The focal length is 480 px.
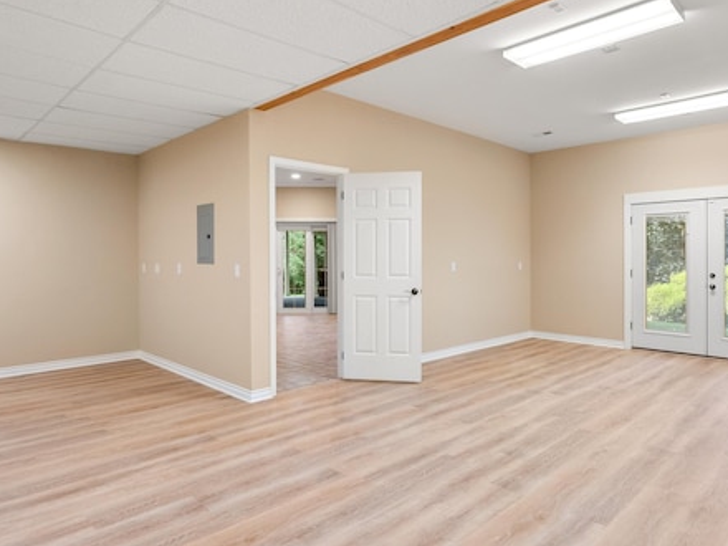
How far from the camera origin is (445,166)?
6.19m

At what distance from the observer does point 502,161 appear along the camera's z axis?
699cm

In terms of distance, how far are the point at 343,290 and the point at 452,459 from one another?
2.43 metres

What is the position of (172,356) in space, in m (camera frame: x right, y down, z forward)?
(-2.22, 0.98, 5.94)

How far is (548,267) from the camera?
732cm

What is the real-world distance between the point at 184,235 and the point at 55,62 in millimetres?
2457

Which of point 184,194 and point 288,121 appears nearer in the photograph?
point 288,121

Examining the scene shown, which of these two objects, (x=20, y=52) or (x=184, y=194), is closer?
(x=20, y=52)

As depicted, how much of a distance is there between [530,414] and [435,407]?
80 centimetres

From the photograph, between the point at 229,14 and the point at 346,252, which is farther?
the point at 346,252

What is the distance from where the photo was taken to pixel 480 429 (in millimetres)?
3637

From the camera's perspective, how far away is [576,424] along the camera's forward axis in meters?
3.66

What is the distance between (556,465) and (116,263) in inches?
234

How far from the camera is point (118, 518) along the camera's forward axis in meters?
2.63

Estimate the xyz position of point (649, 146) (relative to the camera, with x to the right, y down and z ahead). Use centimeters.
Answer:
(389, -173, 617)

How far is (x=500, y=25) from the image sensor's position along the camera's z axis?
10.8 feet

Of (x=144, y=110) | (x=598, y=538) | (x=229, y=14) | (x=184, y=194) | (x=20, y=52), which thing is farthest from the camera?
(x=184, y=194)

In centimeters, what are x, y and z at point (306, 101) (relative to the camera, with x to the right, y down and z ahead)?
(-55, -171, 484)

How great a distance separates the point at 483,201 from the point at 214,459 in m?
4.89

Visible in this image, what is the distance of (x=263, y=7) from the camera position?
104 inches

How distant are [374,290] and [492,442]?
7.21ft

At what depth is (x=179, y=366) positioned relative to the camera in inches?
228

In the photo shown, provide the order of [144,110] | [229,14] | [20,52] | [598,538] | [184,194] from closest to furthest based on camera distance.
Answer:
[598,538], [229,14], [20,52], [144,110], [184,194]
